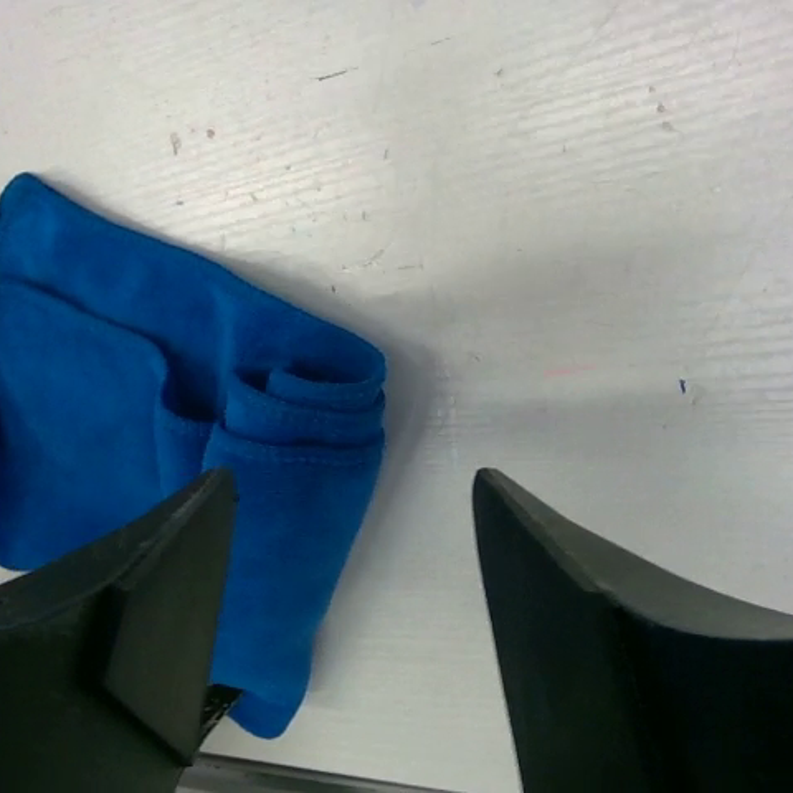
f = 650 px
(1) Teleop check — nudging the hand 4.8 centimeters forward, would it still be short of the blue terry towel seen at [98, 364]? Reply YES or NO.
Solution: YES
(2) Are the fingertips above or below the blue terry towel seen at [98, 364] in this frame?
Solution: below
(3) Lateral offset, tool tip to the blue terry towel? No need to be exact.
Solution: 10 centimeters to the left
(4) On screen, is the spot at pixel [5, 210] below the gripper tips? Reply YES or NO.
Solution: NO
